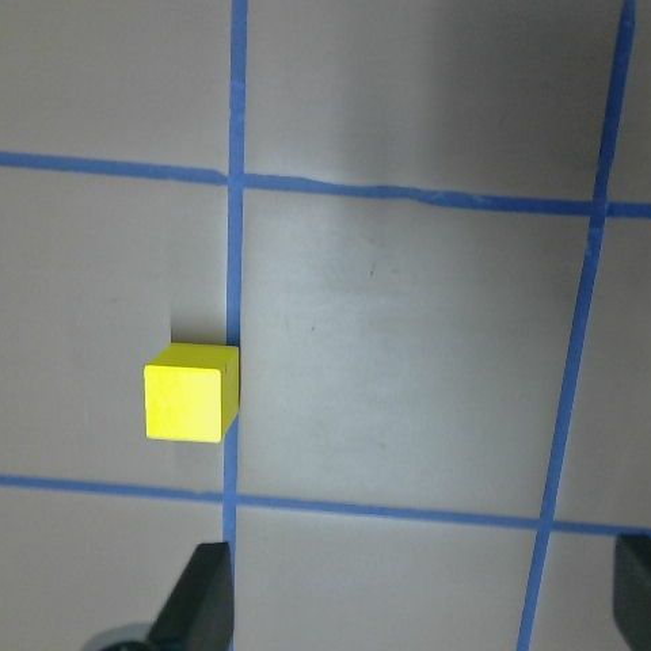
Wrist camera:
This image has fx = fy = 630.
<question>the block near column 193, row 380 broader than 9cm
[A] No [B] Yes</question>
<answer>A</answer>
